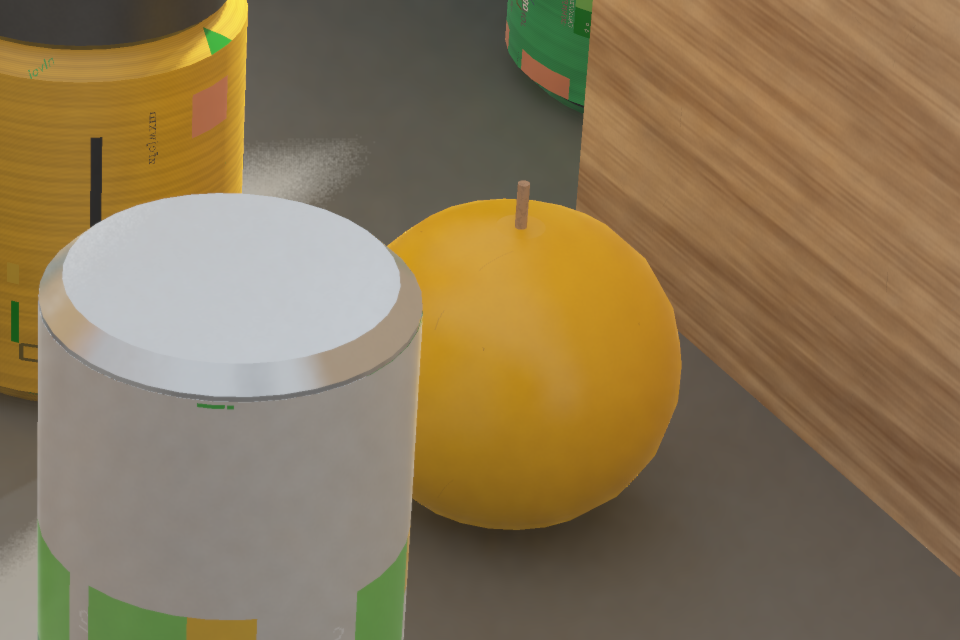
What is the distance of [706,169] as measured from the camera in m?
0.89

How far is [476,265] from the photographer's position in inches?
31.72

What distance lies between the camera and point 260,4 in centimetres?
104.4

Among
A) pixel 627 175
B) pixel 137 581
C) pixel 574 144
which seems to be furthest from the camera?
pixel 574 144

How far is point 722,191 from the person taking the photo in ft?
2.89

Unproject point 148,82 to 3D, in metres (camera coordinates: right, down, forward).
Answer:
(-0.069, -0.050, 0.828)

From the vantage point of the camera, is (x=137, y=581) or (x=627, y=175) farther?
(x=627, y=175)

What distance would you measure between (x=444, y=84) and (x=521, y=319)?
0.22 meters

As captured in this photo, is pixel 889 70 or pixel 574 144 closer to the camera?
pixel 889 70

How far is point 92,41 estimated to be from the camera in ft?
2.70

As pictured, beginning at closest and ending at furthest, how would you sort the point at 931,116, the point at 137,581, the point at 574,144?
1. the point at 137,581
2. the point at 931,116
3. the point at 574,144

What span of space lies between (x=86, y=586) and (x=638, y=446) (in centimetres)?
16.6

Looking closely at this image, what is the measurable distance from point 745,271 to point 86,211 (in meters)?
0.15

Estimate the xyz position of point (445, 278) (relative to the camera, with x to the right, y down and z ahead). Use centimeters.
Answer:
(-0.7, -0.8, 80.6)

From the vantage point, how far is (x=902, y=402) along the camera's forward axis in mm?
837

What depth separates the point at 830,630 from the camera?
81.3 cm

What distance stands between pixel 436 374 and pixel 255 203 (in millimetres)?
107

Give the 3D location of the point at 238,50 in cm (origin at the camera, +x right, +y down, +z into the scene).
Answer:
(-5.2, -5.8, 84.9)

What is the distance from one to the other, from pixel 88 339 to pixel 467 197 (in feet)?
1.00

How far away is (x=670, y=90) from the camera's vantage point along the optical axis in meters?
0.89

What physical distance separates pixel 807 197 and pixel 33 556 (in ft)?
0.60

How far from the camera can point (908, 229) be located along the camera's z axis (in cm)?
82.1

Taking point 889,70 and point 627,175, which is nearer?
point 889,70
